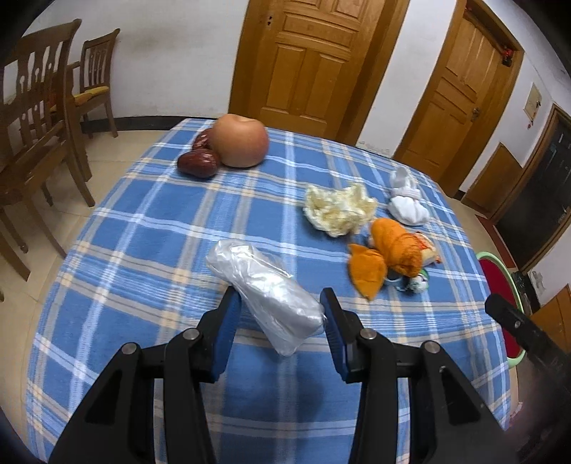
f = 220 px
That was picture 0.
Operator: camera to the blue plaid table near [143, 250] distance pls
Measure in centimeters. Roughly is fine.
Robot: 16 centimetres.
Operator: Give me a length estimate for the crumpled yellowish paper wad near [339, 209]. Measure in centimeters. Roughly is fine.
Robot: 7 centimetres.
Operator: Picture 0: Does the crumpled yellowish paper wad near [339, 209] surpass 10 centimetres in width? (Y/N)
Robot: N.
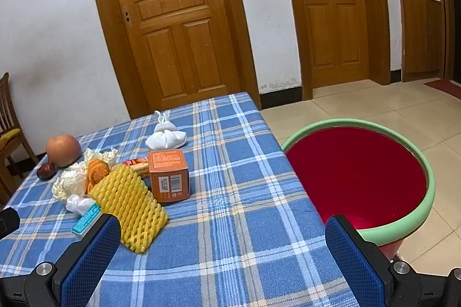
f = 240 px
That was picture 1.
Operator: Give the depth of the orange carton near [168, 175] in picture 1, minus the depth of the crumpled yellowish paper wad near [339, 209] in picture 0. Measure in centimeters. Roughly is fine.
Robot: 7 centimetres.
